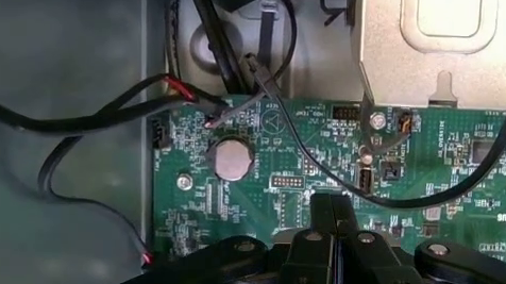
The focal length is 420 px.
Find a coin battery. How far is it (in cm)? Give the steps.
Position in the image: (234, 157)
Edges: (219, 139), (244, 176)
Span in pixels = √((244 - 219)² + (176 - 139)²) = 45 px
Actual span ≈ 2.1 cm
Depth = focal length · actual span / span in pixels = 420 · 2.1 / 45 = 19.6 cm
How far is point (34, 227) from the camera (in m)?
0.127
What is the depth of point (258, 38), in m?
0.224
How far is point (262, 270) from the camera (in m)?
0.101
